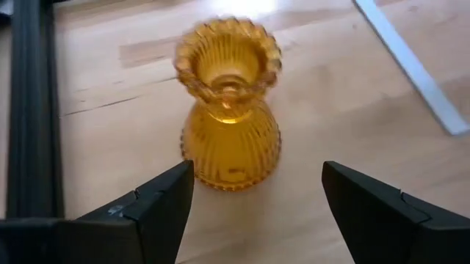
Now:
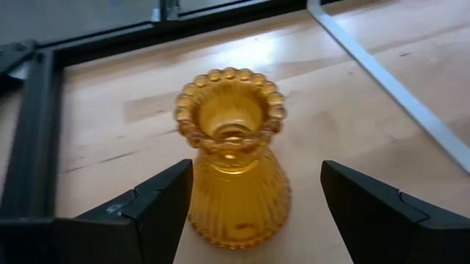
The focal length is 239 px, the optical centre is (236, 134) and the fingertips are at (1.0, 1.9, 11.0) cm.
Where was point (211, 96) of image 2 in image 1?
[211, 46]
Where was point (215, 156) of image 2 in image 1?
[212, 105]
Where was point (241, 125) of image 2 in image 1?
[239, 76]
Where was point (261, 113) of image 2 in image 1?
[258, 65]
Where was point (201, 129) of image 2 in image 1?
[200, 79]
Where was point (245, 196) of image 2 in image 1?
[239, 144]
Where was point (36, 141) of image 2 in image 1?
[35, 82]
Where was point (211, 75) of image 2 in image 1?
[212, 24]
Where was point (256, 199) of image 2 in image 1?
[249, 147]
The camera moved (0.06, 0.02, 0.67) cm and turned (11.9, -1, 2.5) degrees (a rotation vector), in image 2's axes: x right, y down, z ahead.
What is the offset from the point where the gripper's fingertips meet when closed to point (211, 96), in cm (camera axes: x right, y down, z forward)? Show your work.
In image 1: (211, 46)
Lens distortion: small
With the camera's turn undone = (211, 46) rotated by (-11.9, 1, -2.5) degrees = (214, 100)
Disparity in y = 100 - 96 = 4 px, too small to triangulate
Estimated depth ≈ 9.3 cm
Right of the camera = (x - centre x) · depth / focal length = (211 - 236) · 9.3 / 239 = -1.0 cm
Down from the camera = (y - centre y) · depth / focal length = (96 - 134) · 9.3 / 239 = -1.5 cm
Offset = (right, down, depth) - fingertips = (-1.0, -1.5, 9.3) - (1.0, 1.9, 11.0) = (-2.0, -3.4, -1.7) cm
Between the fingers? no
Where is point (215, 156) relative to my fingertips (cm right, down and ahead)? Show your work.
In image 1: (212, 105)
Lens distortion: small
With the camera's turn undone = (212, 105) rotated by (-11.9, 1, -2.5) degrees = (216, 156)
Disparity in x = 216 - 215 = 1 px, too small to triangulate
Estimated depth ≈ 9.1 cm
Right of the camera = (x - centre x) · depth / focal length = (215 - 236) · 9.1 / 239 = -0.8 cm
Down from the camera = (y - centre y) · depth / focal length = (156 - 134) · 9.1 / 239 = 0.8 cm
Offset = (right, down, depth) - fingertips = (-0.8, 0.8, 9.1) - (1.0, 1.9, 11.0) = (-1.8, -1.1, -1.9) cm
Between the fingers? maybe
